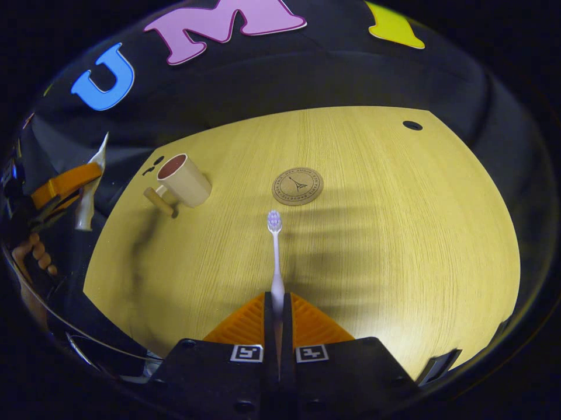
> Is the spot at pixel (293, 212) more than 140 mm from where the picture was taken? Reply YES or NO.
YES
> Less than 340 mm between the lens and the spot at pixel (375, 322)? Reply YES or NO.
YES
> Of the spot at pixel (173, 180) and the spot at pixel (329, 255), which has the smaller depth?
the spot at pixel (329, 255)
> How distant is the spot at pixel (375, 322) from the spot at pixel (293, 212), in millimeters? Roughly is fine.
225 mm
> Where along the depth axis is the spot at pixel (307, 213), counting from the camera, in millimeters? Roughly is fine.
296 mm
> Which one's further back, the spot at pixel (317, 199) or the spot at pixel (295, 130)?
the spot at pixel (295, 130)
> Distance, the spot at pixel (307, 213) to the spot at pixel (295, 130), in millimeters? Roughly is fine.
287 mm
